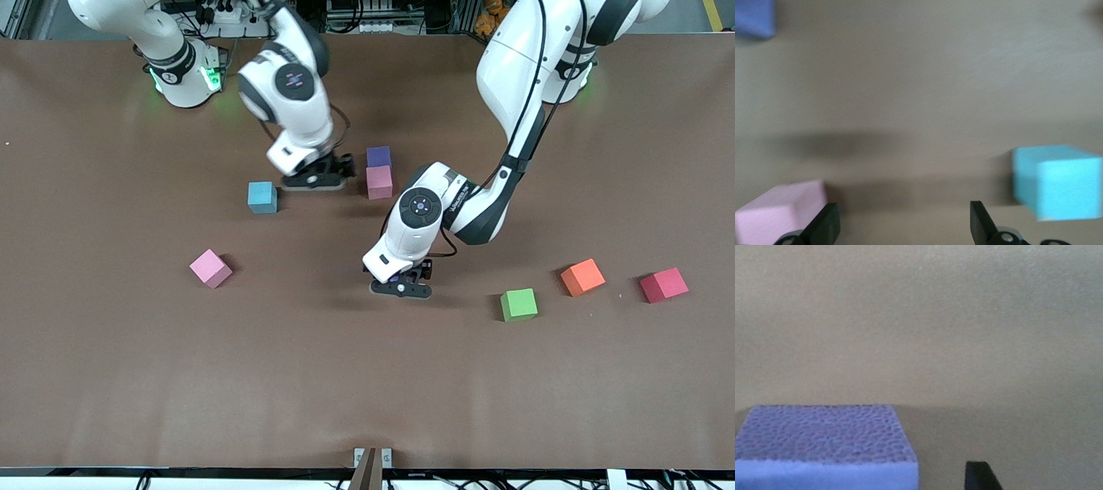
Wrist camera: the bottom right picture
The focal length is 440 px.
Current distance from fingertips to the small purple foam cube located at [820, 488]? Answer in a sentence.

The small purple foam cube located at [820, 488] is located 0.040 meters from the end effector's fingertips.

